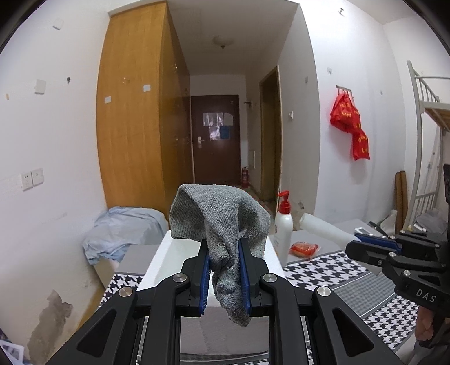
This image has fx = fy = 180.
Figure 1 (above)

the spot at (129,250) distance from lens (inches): 19
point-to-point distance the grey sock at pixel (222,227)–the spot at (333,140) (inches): 61
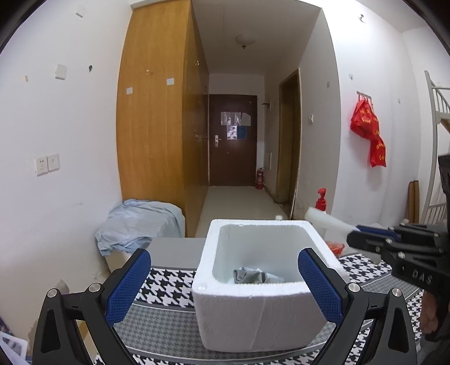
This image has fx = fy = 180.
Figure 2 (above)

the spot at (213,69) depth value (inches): 125
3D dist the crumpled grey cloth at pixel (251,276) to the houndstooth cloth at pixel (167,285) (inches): 8
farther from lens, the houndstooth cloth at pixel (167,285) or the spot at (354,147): spot at (354,147)
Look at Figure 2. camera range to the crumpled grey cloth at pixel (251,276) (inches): 11
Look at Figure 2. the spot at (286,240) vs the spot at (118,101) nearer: spot at (286,240)
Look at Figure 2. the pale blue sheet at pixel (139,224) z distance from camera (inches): 42
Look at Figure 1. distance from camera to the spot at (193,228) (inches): 5
